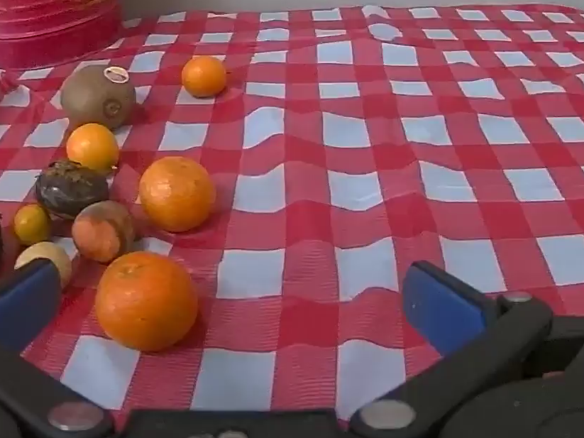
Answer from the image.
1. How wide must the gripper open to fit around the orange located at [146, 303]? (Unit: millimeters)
Side to side, the width of the orange located at [146, 303] is about 43 mm.
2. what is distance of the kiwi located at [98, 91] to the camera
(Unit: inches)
The distance between the lens and the kiwi located at [98, 91] is 14.3 in.
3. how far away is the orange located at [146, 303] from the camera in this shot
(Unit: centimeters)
The orange located at [146, 303] lies at roughly 19.9 cm from the camera.
